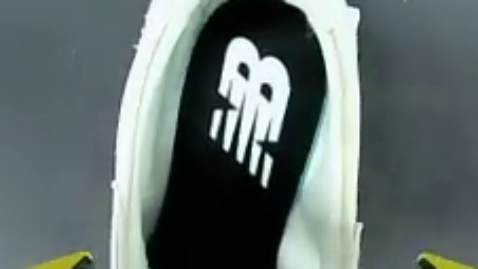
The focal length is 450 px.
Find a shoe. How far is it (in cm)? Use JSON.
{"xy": [235, 229], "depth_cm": 19.0}
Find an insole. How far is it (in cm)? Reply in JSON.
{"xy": [254, 92], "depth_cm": 18.0}
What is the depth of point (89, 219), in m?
0.24
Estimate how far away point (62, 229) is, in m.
0.24
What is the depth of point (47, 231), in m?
0.24
